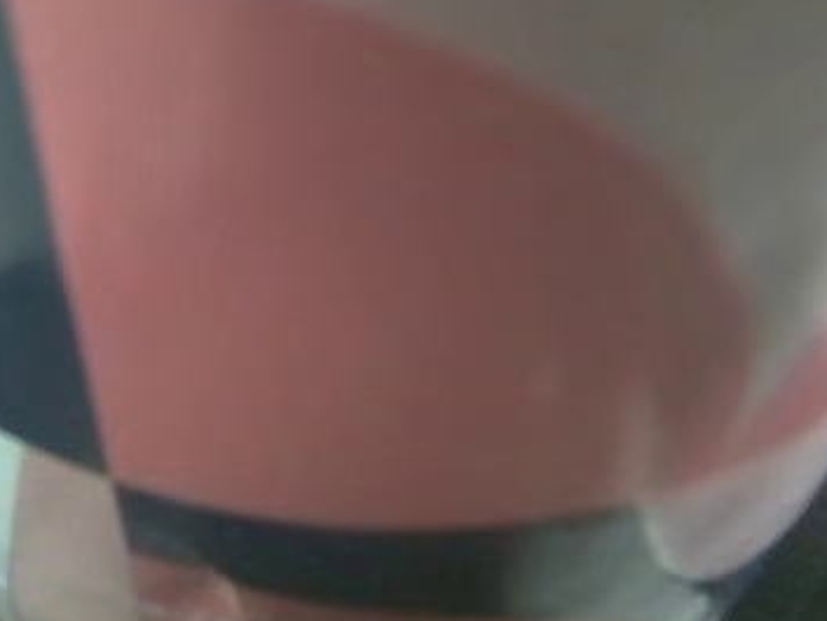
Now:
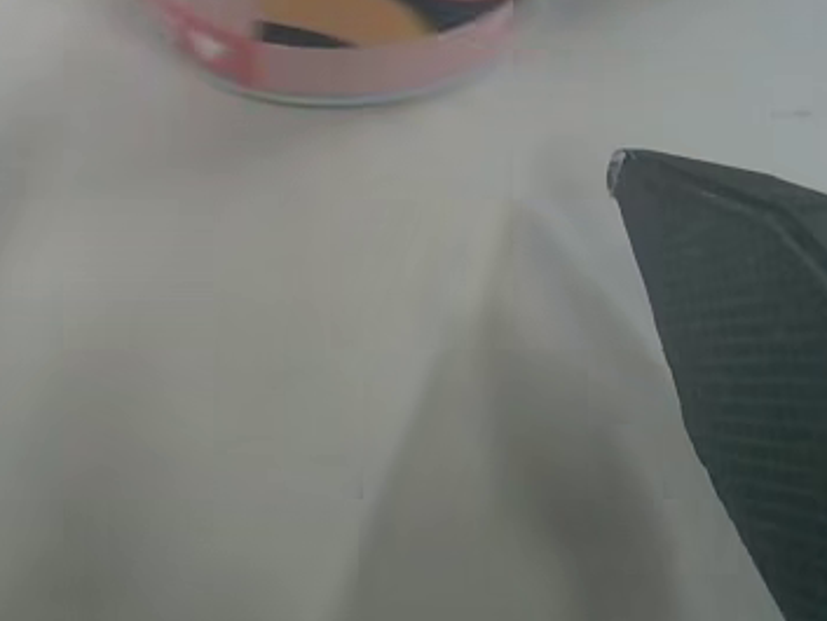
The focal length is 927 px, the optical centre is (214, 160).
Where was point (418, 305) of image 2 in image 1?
out of view
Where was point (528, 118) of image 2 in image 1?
out of view
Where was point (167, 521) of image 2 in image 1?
out of view
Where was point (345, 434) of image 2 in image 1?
out of view
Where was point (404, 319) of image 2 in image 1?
out of view
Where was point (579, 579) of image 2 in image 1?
out of view
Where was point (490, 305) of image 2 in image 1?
out of view
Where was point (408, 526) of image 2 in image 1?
out of view
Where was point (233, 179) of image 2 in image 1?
out of view
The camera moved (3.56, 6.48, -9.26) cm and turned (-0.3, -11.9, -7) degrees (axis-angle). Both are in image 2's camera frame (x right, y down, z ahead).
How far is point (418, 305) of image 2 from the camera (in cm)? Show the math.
Same point in image 1: out of view, so can't triangulate
Depth ≈ 11.3 cm
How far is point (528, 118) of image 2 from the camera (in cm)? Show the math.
Same point in image 1: out of view, so can't triangulate
Depth ≈ 13.1 cm
